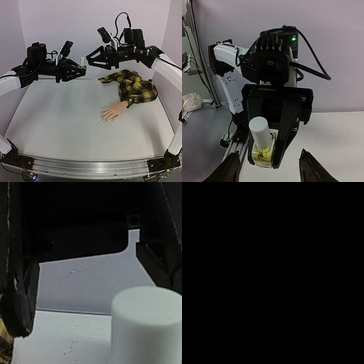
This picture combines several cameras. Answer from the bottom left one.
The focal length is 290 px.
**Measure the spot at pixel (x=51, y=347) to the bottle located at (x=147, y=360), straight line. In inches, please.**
Somewhere around 25.6 inches.

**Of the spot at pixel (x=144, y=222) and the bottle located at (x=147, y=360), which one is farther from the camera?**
The farther one is the spot at pixel (x=144, y=222).

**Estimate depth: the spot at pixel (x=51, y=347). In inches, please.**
Looks like 26.7 inches.

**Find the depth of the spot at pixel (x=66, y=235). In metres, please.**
0.150 metres from the camera.

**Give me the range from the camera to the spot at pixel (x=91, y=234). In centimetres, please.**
Roughly 15.1 centimetres.

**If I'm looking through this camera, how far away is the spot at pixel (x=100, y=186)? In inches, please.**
It's 5.5 inches away.

